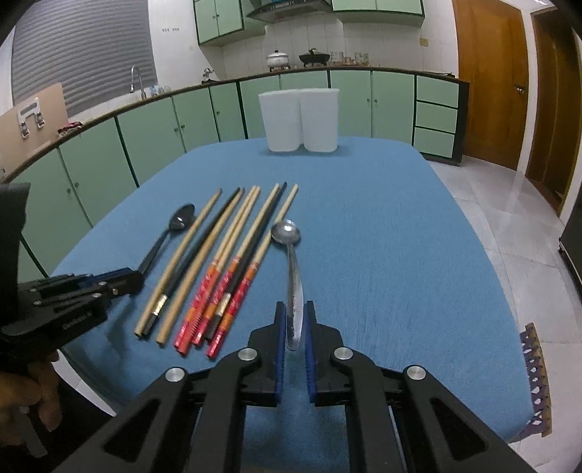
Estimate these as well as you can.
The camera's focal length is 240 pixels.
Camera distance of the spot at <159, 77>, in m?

The z-distance from the camera to the spot at <159, 77> is 1.679 meters.

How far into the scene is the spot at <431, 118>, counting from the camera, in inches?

The z-distance from the camera to the spot at <431, 118> is 60.7 inches.

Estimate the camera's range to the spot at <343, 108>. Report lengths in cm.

The camera sees the spot at <343, 108> at a depth of 183.4 centimeters.

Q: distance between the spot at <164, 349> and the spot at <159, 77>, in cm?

The 3D distance between the spot at <164, 349> and the spot at <159, 77> comes to 257.9 centimeters.

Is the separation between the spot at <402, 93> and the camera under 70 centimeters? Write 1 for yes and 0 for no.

0

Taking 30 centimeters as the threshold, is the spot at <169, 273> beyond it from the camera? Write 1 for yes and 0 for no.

0

